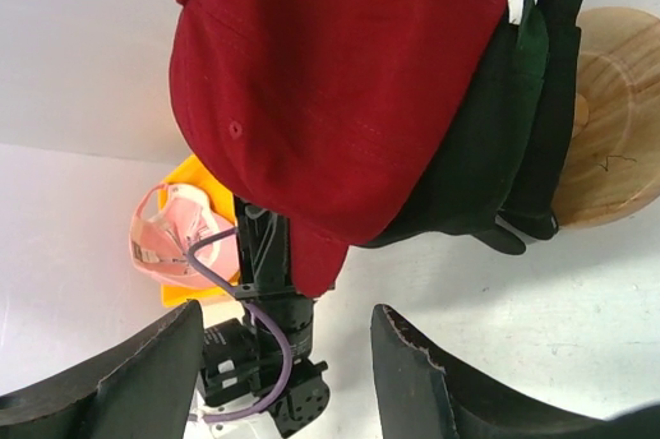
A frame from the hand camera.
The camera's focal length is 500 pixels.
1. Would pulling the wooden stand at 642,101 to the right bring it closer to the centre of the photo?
no
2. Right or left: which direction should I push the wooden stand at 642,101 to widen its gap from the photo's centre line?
right
